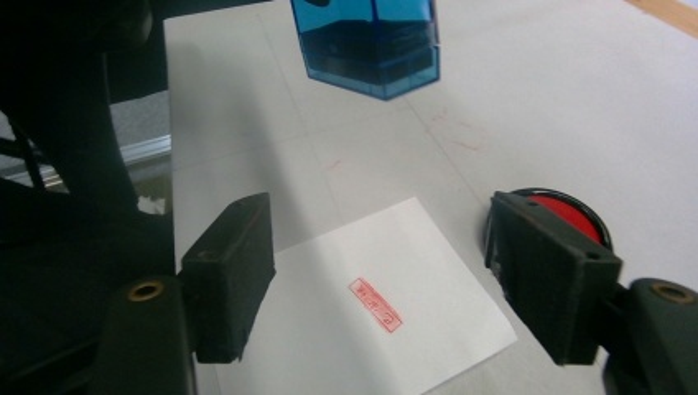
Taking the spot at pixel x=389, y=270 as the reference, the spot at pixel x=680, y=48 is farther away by twelve centimetres.
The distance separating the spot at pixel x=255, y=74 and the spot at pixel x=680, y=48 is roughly forty centimetres.
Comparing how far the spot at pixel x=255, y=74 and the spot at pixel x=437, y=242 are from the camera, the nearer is the spot at pixel x=437, y=242.
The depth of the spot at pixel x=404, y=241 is twenty-two centimetres.
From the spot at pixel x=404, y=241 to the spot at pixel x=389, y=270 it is two centimetres.
